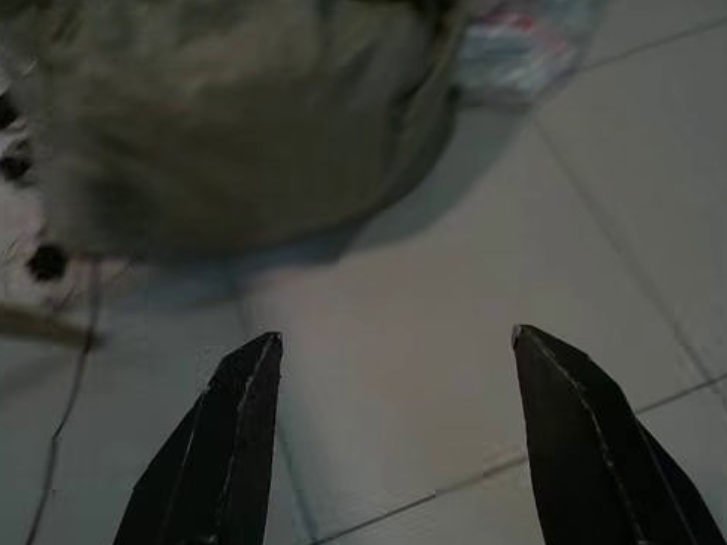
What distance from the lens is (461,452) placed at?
80.9 cm

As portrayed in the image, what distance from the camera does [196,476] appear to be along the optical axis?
0.074m

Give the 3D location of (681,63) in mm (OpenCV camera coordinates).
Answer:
(542, -356, 1051)

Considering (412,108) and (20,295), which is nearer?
(412,108)

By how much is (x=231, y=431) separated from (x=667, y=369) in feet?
2.885

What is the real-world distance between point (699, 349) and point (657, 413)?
4.51 inches

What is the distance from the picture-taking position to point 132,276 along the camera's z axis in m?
0.930

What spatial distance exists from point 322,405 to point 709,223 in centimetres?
63.6

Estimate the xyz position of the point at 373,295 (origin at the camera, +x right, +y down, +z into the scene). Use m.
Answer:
(0.014, 0.035, 0.905)

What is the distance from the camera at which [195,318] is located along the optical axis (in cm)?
90.2

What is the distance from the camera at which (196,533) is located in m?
0.068

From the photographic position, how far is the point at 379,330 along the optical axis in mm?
883

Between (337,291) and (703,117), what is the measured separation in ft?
2.171

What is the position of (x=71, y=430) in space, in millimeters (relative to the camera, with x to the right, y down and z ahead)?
(-410, 221, 838)

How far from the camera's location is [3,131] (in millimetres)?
1045

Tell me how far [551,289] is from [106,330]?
2.159 ft

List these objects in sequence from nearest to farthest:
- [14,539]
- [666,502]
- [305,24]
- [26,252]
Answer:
[666,502], [305,24], [14,539], [26,252]

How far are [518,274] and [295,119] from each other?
430mm

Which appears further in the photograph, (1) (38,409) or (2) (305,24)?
(1) (38,409)

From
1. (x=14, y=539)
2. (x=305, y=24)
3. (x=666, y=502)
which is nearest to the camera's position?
(x=666, y=502)

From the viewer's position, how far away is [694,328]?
861 mm

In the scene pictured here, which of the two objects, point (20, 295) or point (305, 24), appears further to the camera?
point (20, 295)

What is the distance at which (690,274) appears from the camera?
89.4cm
